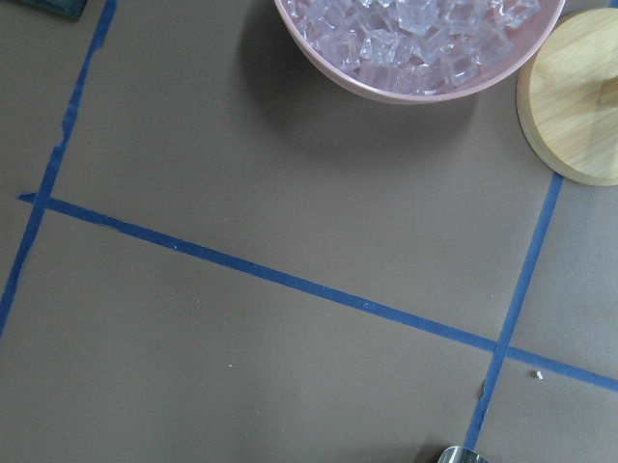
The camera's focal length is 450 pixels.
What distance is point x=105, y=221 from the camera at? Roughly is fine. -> Maybe 36 cm.
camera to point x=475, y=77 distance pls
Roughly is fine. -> 30 cm.
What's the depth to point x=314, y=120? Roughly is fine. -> Somewhere near 37 cm.
